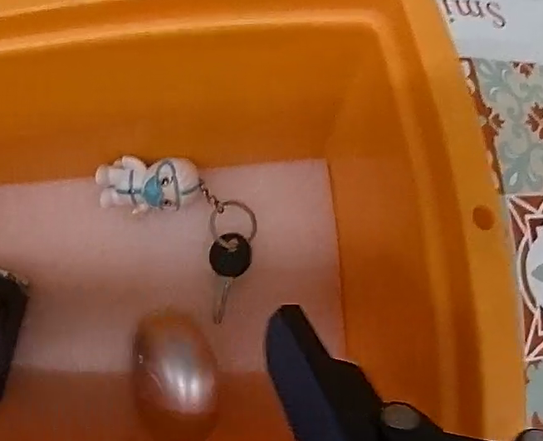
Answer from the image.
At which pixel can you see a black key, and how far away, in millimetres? (230, 255), 255mm
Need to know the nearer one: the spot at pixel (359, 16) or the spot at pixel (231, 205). The spot at pixel (359, 16)
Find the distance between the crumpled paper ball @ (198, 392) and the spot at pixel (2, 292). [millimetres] I'd need a view that shows the crumpled paper ball, and this one doesn't.
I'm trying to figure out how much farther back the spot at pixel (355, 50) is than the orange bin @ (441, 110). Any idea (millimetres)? 39mm
